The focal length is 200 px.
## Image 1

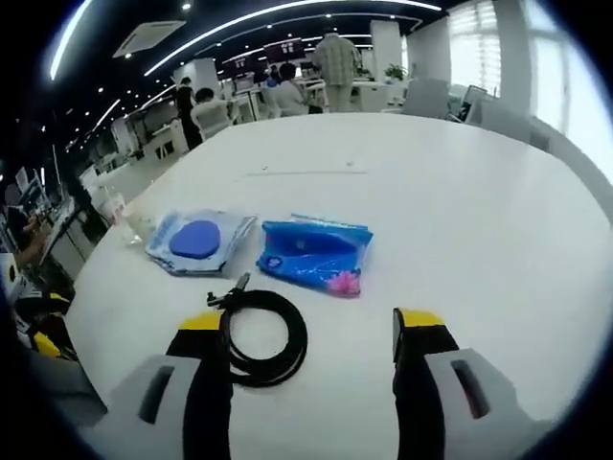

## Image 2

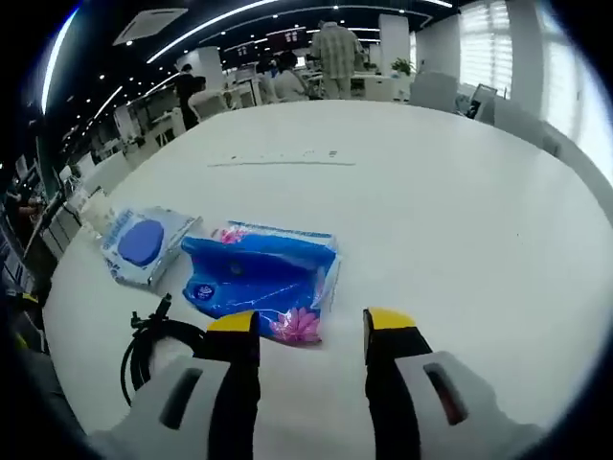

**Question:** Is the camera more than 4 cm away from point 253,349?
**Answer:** Yes

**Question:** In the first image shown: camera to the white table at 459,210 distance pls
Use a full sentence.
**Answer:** In camera coordinates, the white table at 459,210 has a depth of 27 cm.

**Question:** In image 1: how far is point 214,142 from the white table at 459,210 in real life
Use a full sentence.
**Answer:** Measured point to point, the white table at 459,210 and point 214,142 are 92 cm apart.

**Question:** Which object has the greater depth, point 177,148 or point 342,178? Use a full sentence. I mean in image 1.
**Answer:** Between point 342,178 and point 177,148, the one that lies farther from the camera is point 177,148.

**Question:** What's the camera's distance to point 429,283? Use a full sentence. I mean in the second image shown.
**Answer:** Along the camera's viewing axis, point 429,283 is 14 cm out.

